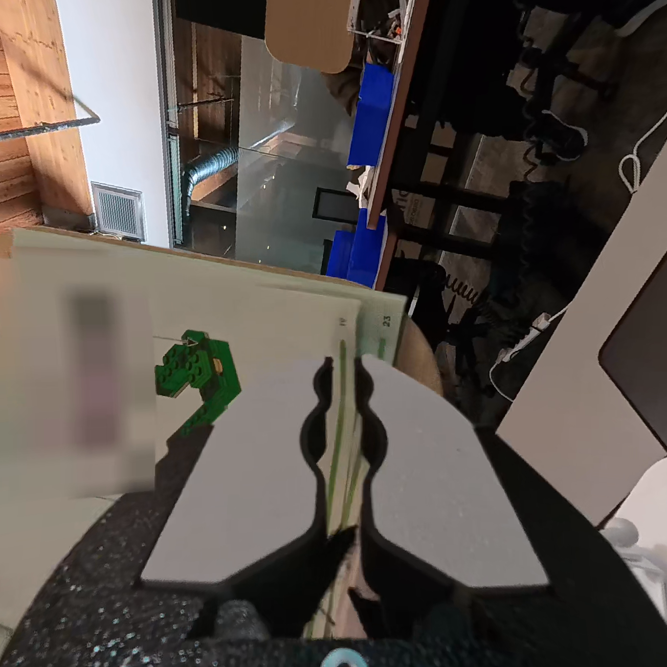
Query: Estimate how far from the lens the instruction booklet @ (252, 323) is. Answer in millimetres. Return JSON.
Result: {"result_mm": 162}
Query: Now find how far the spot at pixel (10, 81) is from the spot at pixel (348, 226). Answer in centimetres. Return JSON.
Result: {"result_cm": 262.4}
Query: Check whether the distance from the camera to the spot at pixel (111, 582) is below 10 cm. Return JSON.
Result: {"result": true}
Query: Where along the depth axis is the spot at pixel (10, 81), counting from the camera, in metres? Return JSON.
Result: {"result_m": 3.296}
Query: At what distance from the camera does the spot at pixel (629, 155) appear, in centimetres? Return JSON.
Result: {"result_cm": 148.3}
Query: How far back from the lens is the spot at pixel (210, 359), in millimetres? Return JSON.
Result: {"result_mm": 166}
